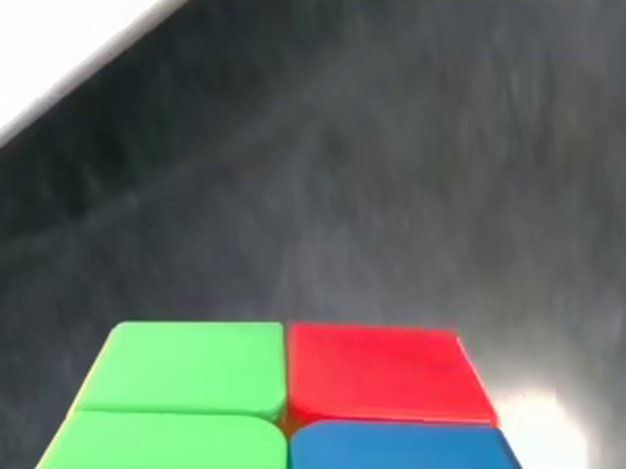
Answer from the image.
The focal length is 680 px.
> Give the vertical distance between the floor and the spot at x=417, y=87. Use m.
~0.000 metres
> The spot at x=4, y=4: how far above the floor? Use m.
~0.090 metres
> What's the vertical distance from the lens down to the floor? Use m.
~0.307 metres
